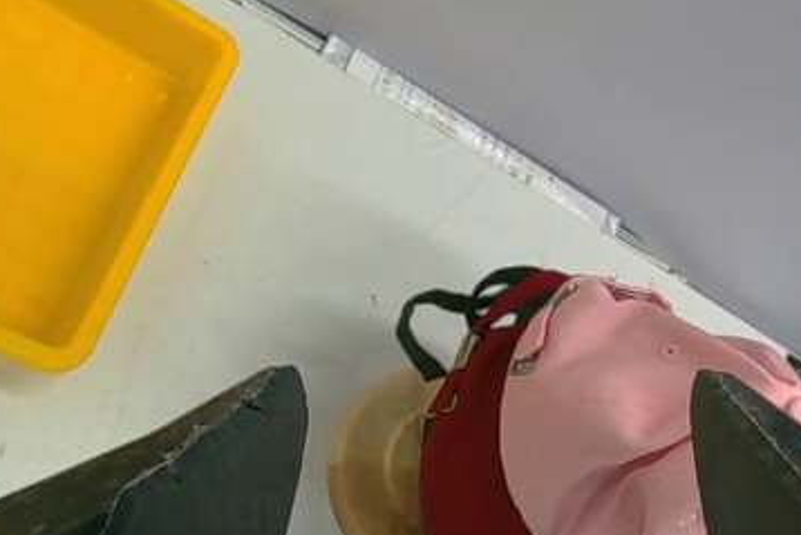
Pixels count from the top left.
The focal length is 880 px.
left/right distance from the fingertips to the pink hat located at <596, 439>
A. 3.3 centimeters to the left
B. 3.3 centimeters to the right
B
